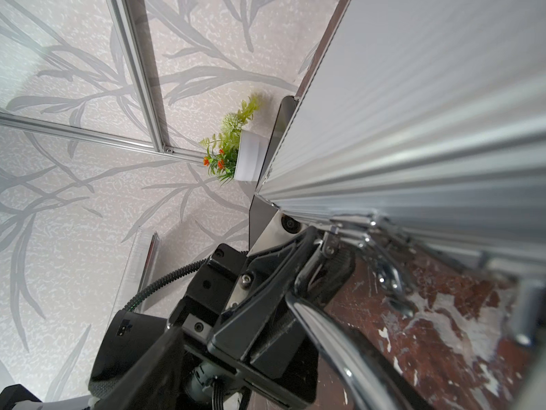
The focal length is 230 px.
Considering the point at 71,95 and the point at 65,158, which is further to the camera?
the point at 65,158

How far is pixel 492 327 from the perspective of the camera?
131 mm

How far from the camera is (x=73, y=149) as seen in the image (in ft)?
2.56

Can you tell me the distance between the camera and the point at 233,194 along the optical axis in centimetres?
90.1

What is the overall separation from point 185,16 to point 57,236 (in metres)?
0.72

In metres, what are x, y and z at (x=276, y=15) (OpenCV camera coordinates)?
(0.006, -0.343, 0.450)

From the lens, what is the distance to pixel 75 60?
1.800 feet

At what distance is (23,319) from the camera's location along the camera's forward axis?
2.012ft

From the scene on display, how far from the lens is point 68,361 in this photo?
61.7cm

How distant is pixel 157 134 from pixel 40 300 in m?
0.58

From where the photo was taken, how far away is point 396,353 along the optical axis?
0.612ft

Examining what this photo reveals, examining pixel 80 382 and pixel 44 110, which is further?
pixel 44 110

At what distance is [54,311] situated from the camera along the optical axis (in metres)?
0.64

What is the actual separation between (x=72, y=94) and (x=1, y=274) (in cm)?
53.6

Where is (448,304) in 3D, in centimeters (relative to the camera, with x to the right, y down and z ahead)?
(11.2, 6.0, 15.4)

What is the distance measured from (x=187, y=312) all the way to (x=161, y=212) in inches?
29.07

